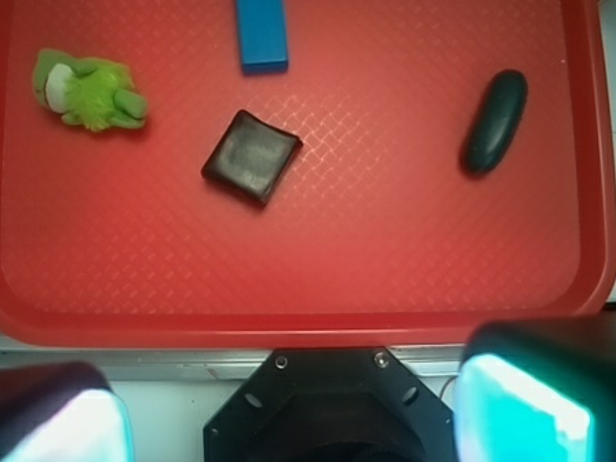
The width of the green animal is 3.9 cm.
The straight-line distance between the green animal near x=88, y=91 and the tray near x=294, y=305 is 16.8 cm.
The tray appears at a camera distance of 27.3 cm.
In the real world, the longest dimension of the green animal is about 6.6 cm.
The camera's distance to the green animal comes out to 24.8 cm.
